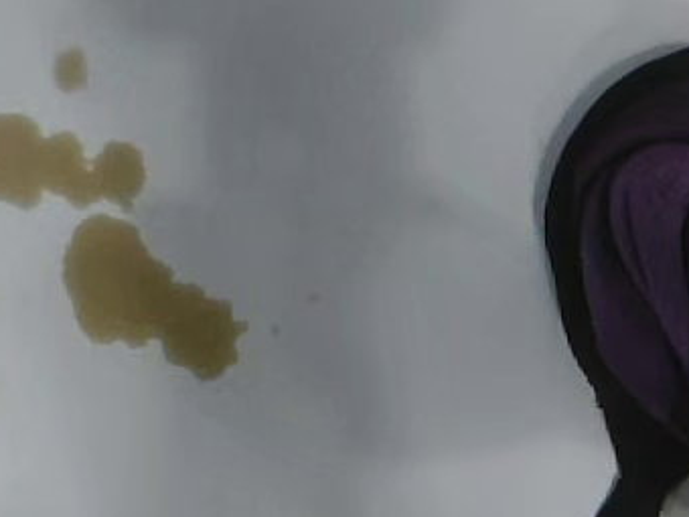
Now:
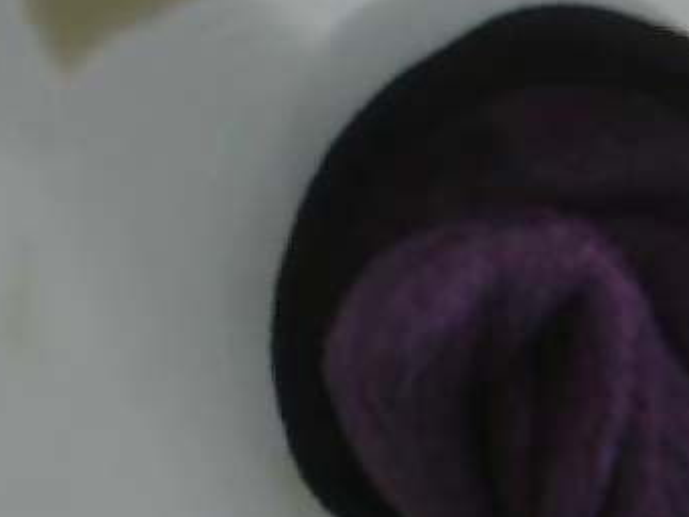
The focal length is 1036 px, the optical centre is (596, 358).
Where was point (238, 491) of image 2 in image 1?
[62, 342]
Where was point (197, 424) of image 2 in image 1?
[40, 317]
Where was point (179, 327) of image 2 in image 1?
[23, 276]
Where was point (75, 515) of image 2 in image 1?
[5, 373]
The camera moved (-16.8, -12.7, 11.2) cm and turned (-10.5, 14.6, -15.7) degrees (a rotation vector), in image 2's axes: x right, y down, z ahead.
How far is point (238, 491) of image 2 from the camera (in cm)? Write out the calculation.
Same point in image 1: (62, 342)
Lens distortion: small
Corrected for the turn = (62, 342) rotated by (10.5, -14.6, 15.7) degrees = (-298, -93)
Parallax in y = -93 - 491 = -584 px
Pixels from centre = -93 - 358 = -451 px
Depth = (focal length * move down - pixels from centre * move ahead) / parallax = (1036 * (-12.7) - (-451) * 11.2) / (-584) = (-13157.2 - (-5051.2)) / (-584) = -8106 / (-584) = 13.9 cm
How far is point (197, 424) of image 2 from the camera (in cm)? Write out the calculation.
Same point in image 1: (40, 317)
Lens distortion: small
Corrected for the turn = (40, 317) rotated by (10.5, -14.6, 15.7) degrees = (-325, -135)
Parallax in y = -135 - 424 = -559 px
Pixels from centre = -135 - 358 = -493 px
Depth = (focal length * move down - pixels from centre * move ahead) / parallax = (1036 * (-12.7) - (-493) * 11.2) / (-559) = (-13157.2 - (-5521.6)) / (-559) = -7635.6 / (-559) = 13.7 cm
